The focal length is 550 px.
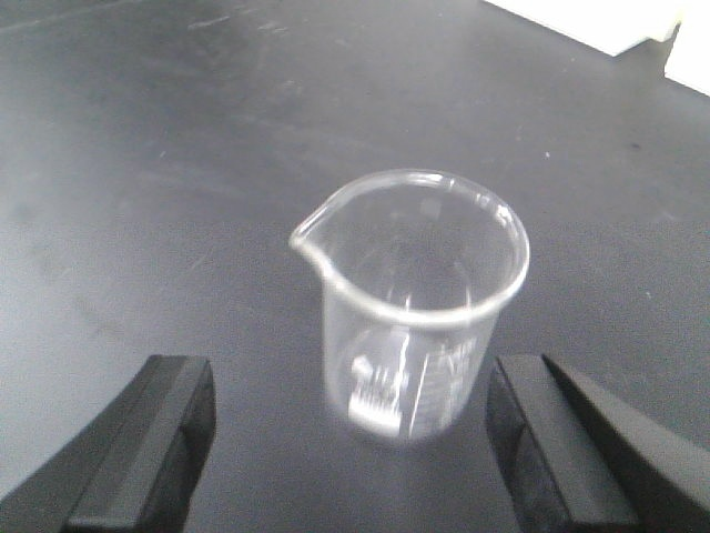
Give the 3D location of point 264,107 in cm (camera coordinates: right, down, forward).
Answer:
(-5.8, -9.0, 34.9)

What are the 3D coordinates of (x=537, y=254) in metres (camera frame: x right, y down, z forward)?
(0.088, 0.003, 0.269)

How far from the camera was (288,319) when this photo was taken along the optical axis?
23.3 cm

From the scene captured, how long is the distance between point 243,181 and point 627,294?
0.648 ft

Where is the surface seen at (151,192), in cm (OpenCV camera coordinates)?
(-10.6, -2.9, 28.6)

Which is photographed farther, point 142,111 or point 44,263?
point 142,111

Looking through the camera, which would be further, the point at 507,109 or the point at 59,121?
the point at 507,109

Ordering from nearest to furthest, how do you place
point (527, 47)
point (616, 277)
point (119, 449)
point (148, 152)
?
1. point (119, 449)
2. point (616, 277)
3. point (148, 152)
4. point (527, 47)

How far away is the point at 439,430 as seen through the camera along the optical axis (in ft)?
0.663

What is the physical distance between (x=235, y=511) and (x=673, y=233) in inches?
9.62

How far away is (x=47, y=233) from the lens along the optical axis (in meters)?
0.261

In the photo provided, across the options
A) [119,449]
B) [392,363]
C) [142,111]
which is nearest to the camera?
[119,449]

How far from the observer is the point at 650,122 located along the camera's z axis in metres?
0.357

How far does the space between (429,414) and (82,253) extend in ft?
0.562

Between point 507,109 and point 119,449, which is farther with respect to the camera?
point 507,109

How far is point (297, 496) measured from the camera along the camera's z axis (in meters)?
0.183

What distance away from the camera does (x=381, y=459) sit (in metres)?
0.193

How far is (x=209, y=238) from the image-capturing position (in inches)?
10.43

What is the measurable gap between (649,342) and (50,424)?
0.236m

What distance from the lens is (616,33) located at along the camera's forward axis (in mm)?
388

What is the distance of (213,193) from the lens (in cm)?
28.8

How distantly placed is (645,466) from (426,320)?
0.266 ft

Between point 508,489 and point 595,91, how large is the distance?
0.348 meters
